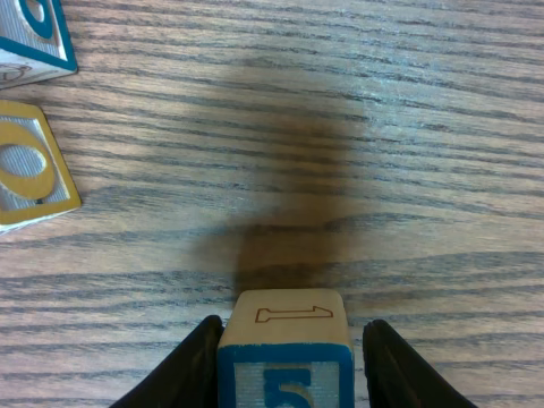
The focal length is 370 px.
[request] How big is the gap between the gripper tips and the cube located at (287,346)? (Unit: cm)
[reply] About 2.3 centimeters straight-line.
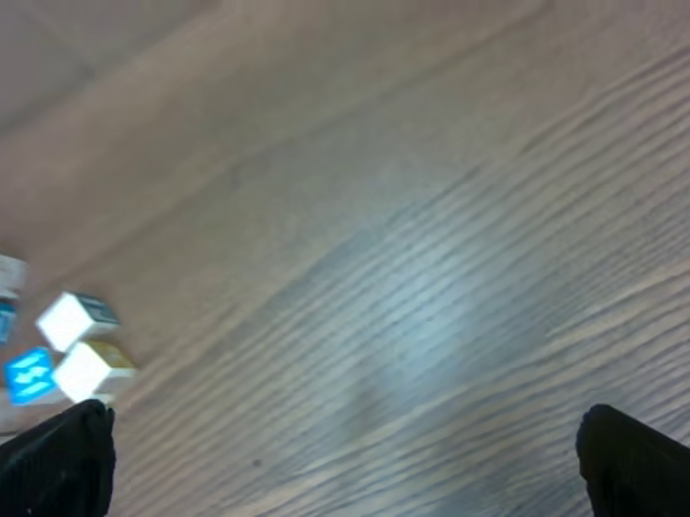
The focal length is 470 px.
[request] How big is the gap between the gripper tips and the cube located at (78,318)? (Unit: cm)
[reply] About 29.2 centimeters straight-line.
